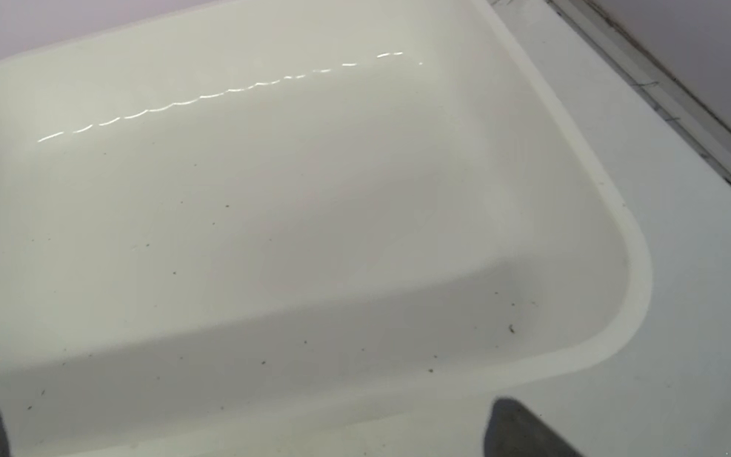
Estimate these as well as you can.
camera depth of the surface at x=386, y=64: 0.364 m
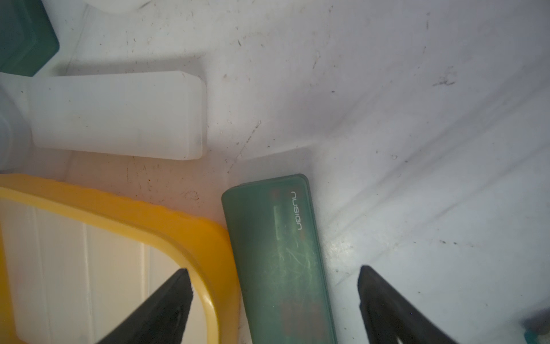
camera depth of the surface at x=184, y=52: 0.175 m
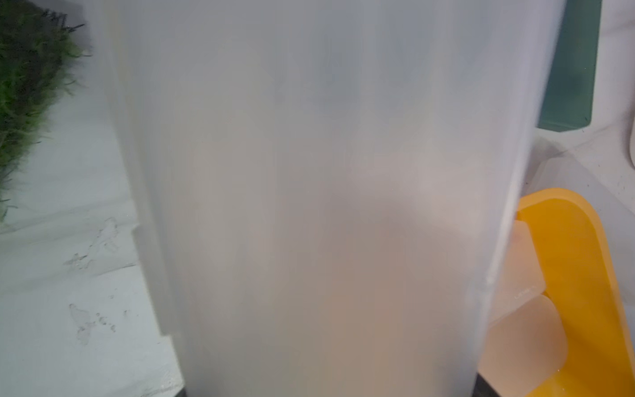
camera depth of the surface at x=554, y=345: 0.265 m
